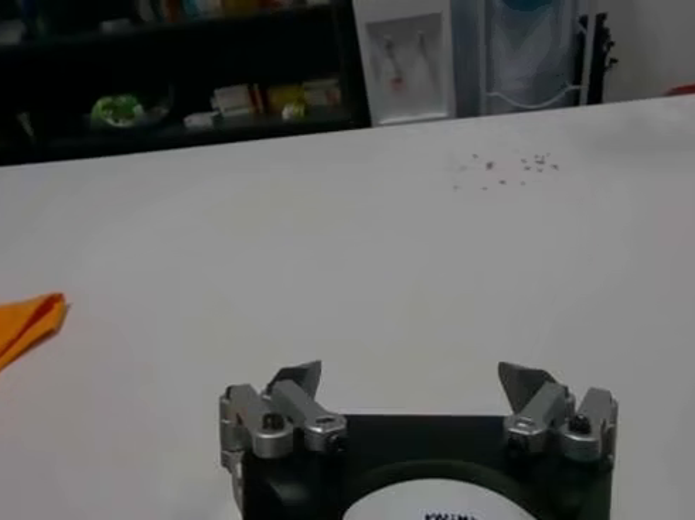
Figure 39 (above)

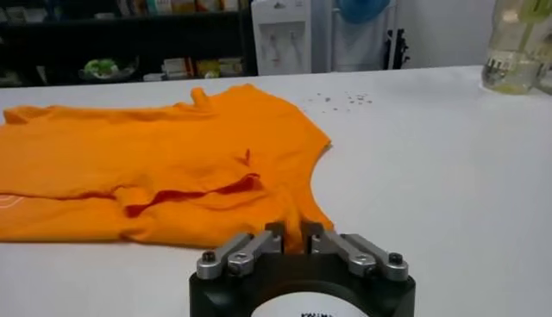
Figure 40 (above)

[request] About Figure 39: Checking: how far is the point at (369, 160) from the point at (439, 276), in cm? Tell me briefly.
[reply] About 25.0cm apart.
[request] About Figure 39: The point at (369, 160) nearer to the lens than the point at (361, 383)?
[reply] No.
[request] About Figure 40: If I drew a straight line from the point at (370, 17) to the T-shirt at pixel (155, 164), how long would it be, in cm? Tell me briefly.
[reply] They're about 141.3cm apart.
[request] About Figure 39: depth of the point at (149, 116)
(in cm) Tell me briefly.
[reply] I'd say 194.4cm.
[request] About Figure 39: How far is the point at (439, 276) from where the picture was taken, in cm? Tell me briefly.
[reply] The point at (439, 276) sits about 37.4cm away.
